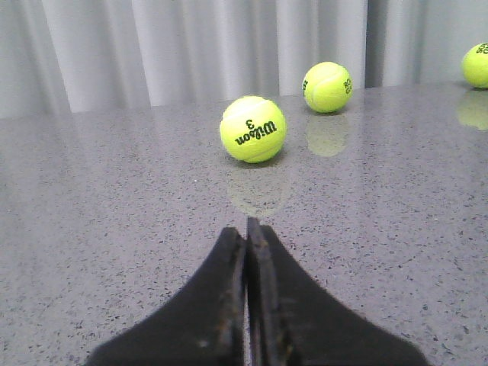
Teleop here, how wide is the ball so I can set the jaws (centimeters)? 6.8 centimetres
